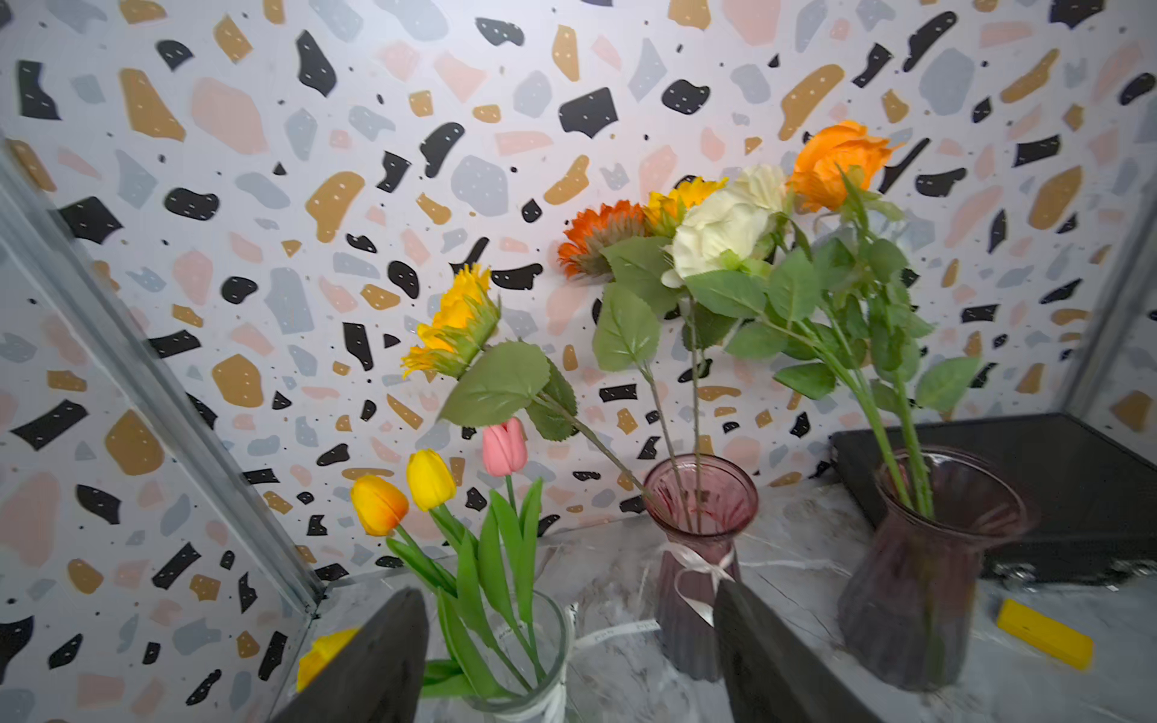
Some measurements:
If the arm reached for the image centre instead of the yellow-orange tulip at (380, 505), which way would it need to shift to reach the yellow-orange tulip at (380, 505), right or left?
left
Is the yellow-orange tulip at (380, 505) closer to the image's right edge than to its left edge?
no
